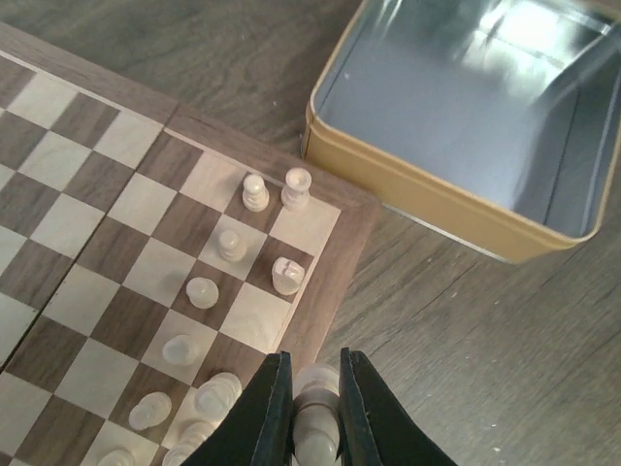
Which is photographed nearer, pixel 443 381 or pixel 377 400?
pixel 377 400

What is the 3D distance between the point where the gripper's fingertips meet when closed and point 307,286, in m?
0.125

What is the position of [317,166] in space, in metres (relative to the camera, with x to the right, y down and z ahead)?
(0.002, -0.047, 0.255)

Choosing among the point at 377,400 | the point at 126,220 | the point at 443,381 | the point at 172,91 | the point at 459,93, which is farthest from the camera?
the point at 459,93

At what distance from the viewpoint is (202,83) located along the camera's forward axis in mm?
276

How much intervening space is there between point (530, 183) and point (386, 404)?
0.274m

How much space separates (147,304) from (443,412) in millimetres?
187

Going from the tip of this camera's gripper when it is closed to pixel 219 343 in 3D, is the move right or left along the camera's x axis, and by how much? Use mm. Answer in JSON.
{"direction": "left", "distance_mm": 52}

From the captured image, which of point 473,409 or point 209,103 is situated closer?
point 473,409

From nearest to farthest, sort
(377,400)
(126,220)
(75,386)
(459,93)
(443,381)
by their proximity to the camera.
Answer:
(377,400), (75,386), (126,220), (443,381), (459,93)

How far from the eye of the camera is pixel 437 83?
0.298 m

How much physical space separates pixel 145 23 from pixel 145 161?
0.433 ft

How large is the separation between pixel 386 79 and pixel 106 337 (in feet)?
0.850

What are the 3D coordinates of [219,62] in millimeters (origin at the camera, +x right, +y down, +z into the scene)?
(-71, -130, 283)

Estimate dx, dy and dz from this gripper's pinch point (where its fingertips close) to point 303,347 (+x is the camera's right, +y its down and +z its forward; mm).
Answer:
(-7, 27, 116)

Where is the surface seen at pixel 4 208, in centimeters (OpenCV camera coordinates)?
(-17.5, -1.6, 21.2)

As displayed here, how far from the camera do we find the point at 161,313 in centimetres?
20.6

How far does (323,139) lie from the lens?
0.222 meters

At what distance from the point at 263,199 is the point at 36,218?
0.128 m

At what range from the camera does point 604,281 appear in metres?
0.269

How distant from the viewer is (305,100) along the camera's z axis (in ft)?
0.924

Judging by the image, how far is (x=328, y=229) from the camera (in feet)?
0.756

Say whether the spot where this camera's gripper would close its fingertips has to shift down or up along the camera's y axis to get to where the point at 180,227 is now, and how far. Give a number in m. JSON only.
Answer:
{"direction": "up", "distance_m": 0.040}

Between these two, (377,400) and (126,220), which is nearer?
(377,400)

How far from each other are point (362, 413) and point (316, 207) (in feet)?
0.583

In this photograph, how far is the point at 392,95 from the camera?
0.952 ft

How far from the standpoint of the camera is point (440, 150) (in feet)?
0.926
